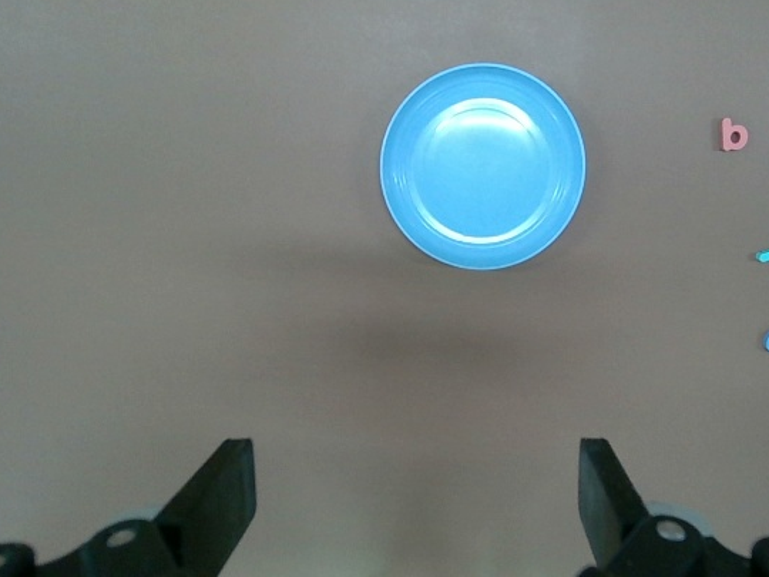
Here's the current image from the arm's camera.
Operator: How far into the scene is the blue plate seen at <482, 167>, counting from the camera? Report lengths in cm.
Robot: 54.7cm
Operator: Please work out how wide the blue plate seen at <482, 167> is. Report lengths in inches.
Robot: 7.9in
